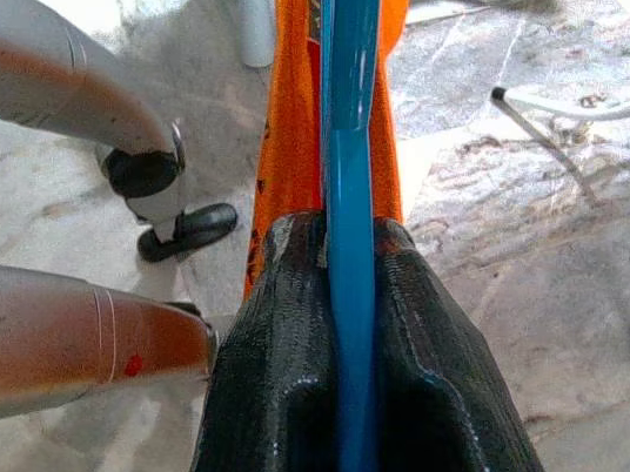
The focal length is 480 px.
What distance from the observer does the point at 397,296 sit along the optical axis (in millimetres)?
67

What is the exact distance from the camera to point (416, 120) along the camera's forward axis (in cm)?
101.3

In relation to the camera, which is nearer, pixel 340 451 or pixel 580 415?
pixel 340 451

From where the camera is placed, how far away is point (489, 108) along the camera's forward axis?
3.388 feet

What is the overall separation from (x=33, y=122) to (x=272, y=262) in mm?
415

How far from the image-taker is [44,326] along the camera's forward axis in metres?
0.308

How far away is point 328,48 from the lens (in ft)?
0.272

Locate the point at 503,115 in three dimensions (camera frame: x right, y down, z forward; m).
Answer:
(0.411, -0.263, 1.029)

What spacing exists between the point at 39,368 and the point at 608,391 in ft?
2.952

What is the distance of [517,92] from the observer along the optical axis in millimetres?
1051

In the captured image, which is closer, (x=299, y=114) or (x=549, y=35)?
(x=299, y=114)

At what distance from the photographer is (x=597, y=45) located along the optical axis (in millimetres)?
1108

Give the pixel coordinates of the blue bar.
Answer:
(350, 126)

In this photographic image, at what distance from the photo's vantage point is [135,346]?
0.391 m

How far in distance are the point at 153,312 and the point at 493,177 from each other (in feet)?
2.532

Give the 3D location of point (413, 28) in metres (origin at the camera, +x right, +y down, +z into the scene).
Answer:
(0.228, -0.482, 1.097)

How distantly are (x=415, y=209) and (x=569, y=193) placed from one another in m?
0.331

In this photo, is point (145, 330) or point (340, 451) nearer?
point (340, 451)
